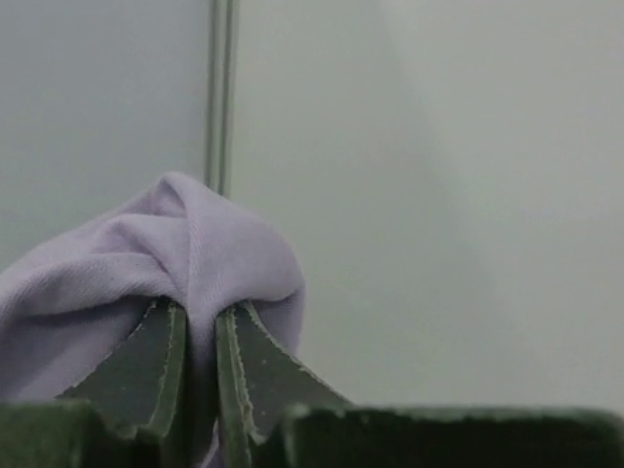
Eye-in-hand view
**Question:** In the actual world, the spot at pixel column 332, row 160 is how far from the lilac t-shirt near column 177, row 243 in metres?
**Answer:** 0.599 meters

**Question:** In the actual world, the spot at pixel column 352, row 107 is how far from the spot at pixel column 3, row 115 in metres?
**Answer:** 0.410 meters

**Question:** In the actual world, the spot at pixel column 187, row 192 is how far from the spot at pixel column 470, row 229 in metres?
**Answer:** 0.489 meters

